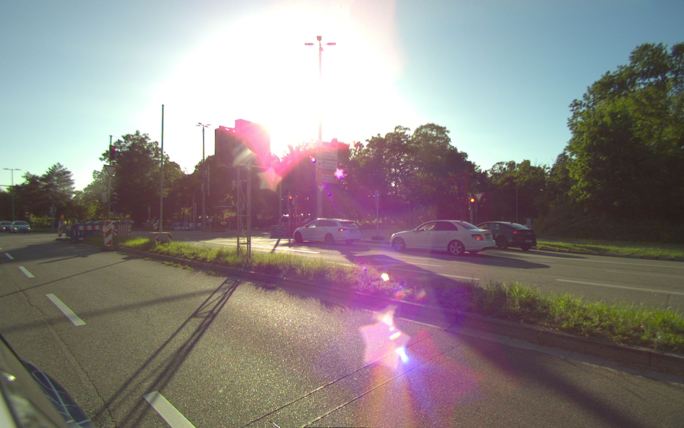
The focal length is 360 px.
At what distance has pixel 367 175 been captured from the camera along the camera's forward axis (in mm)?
78862

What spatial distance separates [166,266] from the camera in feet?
35.4

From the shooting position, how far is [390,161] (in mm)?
70255

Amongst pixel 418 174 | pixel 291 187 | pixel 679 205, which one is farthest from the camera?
pixel 418 174

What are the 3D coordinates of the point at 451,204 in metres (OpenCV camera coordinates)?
(25.39, -1.85, 78.45)

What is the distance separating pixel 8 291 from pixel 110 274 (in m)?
2.21

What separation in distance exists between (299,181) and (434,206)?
2981 cm

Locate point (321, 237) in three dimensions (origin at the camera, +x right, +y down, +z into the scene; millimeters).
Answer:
(-847, 1313, 19940)

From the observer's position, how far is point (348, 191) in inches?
2772

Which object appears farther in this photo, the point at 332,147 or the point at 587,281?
the point at 332,147

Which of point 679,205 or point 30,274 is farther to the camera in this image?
point 679,205

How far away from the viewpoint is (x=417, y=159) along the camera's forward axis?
218ft

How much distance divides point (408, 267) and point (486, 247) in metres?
5.07

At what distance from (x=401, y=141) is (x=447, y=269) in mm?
62738

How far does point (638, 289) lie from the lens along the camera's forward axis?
7.24 m

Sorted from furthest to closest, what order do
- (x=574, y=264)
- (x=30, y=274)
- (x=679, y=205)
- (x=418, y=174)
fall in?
(x=418, y=174) > (x=679, y=205) > (x=574, y=264) > (x=30, y=274)

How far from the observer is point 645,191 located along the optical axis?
2215 centimetres

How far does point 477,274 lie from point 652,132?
28.9 metres

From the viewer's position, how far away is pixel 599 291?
6966 mm

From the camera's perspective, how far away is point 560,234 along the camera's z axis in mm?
25634

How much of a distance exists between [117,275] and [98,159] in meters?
68.2

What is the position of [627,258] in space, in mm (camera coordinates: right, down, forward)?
(12108, 1841, 14778)

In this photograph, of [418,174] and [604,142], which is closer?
[604,142]
